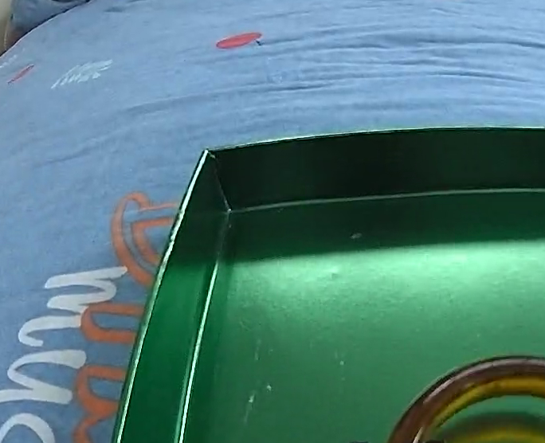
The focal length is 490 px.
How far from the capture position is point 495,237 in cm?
17.6

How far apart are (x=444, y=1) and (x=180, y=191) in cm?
38.7

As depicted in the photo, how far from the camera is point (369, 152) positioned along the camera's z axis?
7.68 inches

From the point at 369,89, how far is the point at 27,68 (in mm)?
572

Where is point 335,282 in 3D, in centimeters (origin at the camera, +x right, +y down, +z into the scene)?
(2.3, 2.2, 17.6)

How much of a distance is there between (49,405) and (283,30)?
381 millimetres

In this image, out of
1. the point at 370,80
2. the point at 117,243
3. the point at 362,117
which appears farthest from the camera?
the point at 370,80

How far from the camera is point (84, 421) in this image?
0.508 ft

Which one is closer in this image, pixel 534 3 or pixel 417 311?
pixel 417 311

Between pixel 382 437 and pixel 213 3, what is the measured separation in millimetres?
619

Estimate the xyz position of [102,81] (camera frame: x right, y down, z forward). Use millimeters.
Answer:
(-169, -140, 446)

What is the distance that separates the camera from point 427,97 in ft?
0.934

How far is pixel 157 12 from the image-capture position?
2.168 feet

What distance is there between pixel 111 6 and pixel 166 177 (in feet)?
2.449

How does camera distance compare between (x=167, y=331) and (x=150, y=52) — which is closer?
(x=167, y=331)

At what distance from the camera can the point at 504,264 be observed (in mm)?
165

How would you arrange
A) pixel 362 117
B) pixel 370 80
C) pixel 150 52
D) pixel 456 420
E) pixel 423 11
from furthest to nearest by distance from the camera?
pixel 150 52 > pixel 423 11 > pixel 370 80 > pixel 362 117 > pixel 456 420

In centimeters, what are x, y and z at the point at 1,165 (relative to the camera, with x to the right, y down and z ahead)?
(-23.1, -5.8, 36.7)

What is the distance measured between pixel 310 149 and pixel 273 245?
41 millimetres

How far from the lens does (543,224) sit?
176 millimetres

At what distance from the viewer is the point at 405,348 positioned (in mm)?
148

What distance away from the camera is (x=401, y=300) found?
163 millimetres

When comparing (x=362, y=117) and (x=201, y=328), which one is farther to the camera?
(x=362, y=117)
